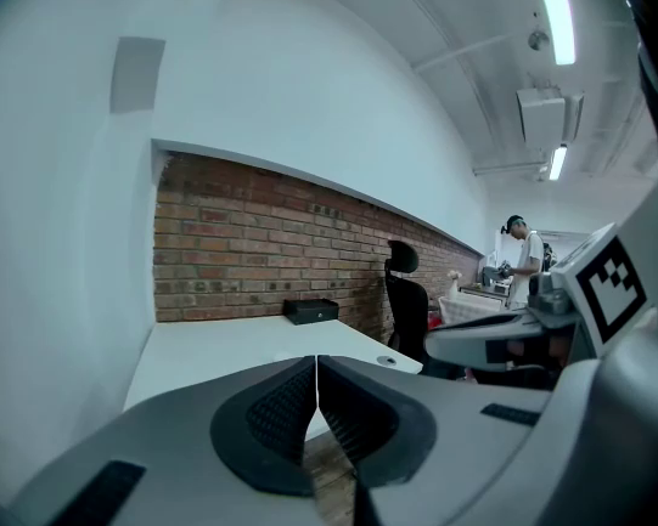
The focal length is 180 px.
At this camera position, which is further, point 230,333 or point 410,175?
point 410,175

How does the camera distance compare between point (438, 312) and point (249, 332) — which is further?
point (438, 312)

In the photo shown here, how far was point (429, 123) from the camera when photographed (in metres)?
1.49

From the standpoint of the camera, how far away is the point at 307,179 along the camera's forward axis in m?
0.81

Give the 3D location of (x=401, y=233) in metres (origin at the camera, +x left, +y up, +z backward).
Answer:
(-0.606, 0.243, -1.477)

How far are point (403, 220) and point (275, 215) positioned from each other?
109.3 centimetres

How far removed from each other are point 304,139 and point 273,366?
85.2 centimetres

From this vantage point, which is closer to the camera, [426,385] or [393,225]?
[426,385]

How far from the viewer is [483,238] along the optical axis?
3.41m

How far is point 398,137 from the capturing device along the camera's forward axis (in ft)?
3.70

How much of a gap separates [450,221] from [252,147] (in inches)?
81.70

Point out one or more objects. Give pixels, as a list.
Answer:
- person (530,253)

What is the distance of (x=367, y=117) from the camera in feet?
3.04

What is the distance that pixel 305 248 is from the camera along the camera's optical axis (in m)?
0.93

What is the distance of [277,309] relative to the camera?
2.813 feet

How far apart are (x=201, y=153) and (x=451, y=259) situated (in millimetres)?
2919

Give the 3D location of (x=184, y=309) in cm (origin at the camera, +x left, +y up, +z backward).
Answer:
(57.5, -18.5, -59.6)

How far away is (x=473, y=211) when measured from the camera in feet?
8.72
